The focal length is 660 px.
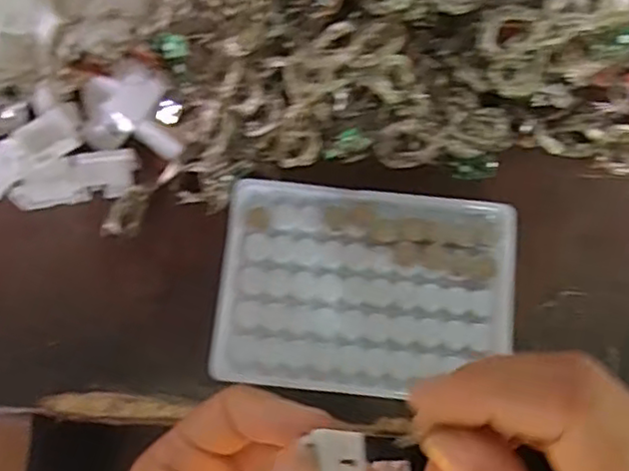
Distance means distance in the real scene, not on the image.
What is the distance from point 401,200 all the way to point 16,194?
0.19 metres

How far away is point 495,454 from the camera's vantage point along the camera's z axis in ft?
0.64

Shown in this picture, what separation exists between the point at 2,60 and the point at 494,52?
0.771 feet

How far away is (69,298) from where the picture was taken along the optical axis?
0.32m

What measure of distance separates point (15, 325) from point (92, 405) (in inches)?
2.25

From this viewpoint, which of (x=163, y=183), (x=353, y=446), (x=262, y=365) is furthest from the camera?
(x=163, y=183)

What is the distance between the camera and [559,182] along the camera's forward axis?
1.117 feet

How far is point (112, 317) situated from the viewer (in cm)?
31.6

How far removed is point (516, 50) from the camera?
0.29m

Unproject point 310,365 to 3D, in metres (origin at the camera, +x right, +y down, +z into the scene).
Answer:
(-0.002, 0.059, 0.295)

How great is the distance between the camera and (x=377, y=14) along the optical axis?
0.934 feet

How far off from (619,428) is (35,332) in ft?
0.86

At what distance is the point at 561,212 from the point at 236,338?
6.91 inches

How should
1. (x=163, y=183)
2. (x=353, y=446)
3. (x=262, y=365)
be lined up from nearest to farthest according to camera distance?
(x=353, y=446) → (x=262, y=365) → (x=163, y=183)

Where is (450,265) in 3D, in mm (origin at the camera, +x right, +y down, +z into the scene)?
(63, 14, 309)

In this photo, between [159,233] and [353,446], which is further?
[159,233]

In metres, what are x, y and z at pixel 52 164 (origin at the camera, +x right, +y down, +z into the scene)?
(-0.127, -0.035, 0.316)

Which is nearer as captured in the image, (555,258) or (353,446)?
(353,446)

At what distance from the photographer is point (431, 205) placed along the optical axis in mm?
315

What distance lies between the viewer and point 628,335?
0.32m

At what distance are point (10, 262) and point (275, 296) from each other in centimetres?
13.6

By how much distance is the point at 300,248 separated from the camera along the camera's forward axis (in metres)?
0.31
